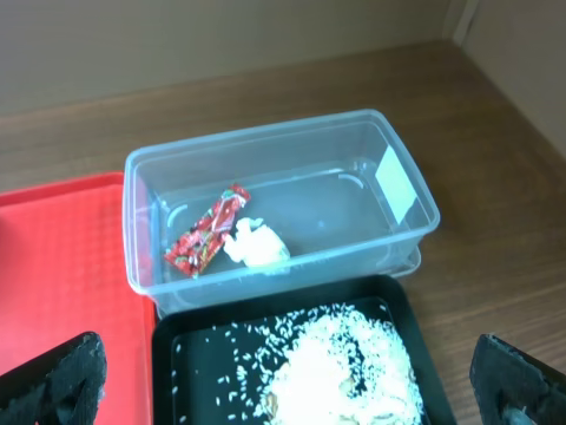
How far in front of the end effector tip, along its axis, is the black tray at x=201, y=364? 0.226 m
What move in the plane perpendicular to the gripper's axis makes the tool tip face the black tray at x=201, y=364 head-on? left: 0.093 m, down: 0.242 m
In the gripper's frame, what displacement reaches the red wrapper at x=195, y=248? left: 0.113 m, down: 0.160 m, forward: 0.327 m
